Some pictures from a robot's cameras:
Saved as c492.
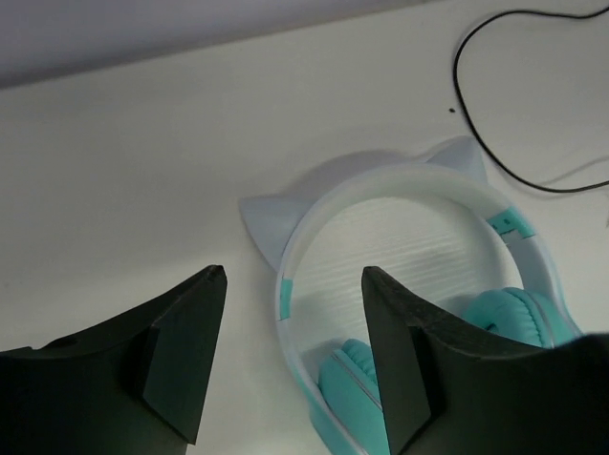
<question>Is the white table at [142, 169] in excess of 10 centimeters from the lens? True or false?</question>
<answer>True</answer>
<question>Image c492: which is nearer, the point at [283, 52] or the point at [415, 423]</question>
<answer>The point at [415, 423]</answer>
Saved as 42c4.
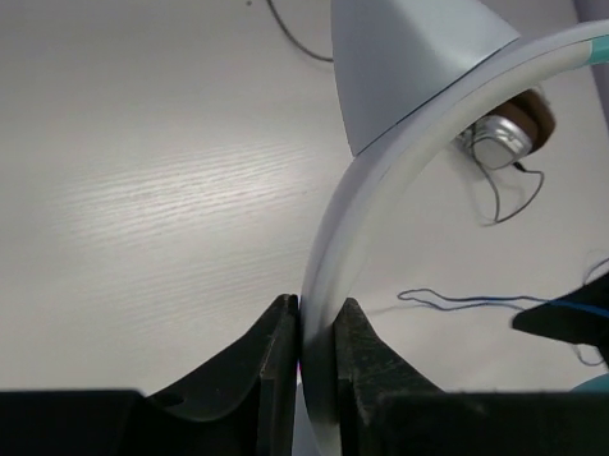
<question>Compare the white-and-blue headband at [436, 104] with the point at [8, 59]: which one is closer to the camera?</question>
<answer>The white-and-blue headband at [436, 104]</answer>
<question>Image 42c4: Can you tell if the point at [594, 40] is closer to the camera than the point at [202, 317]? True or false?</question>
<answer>True</answer>
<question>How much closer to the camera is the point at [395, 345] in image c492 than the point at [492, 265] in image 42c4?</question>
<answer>48.9 centimeters</answer>
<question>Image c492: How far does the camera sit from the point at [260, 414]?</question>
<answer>24.3 centimeters</answer>
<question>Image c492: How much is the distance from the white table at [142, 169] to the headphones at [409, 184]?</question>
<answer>18.2 centimeters</answer>
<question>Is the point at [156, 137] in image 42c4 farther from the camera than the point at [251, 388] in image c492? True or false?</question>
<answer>True</answer>
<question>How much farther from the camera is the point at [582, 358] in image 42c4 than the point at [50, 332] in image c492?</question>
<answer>40.1 centimeters</answer>
